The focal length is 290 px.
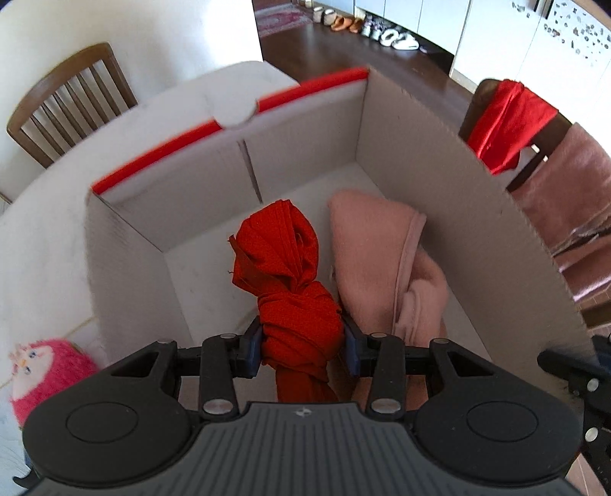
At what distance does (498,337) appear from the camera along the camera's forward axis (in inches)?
6.54

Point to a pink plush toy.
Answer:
[46, 374]

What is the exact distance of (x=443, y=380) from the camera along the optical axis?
2.65 inches

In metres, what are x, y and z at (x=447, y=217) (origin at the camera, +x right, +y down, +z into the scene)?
(0.099, -0.025, 0.176)

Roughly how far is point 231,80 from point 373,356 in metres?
0.388

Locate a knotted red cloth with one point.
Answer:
[290, 266]

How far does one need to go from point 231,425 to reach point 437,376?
0.060m

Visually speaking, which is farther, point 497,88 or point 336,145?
point 497,88

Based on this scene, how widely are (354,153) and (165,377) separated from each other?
0.775 feet

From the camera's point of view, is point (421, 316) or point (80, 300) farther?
point (80, 300)

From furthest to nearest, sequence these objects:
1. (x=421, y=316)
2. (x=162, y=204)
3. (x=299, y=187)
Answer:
1. (x=299, y=187)
2. (x=162, y=204)
3. (x=421, y=316)

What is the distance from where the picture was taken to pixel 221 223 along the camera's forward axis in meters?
0.241

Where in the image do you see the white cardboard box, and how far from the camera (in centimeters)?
(439,183), 16.8 centimeters

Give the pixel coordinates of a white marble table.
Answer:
(46,248)

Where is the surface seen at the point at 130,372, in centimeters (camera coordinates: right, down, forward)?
(-5.5, 3.8, 7.5)

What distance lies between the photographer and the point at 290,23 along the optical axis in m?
1.832

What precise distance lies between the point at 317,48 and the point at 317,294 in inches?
83.16

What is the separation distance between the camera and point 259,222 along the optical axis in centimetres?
15.6

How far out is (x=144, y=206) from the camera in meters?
0.176

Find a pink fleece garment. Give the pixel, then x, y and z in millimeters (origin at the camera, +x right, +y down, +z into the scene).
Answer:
(382,248), at (51, -4, 178)

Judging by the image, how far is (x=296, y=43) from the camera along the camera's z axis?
169.3cm

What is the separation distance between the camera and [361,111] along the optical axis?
202 mm
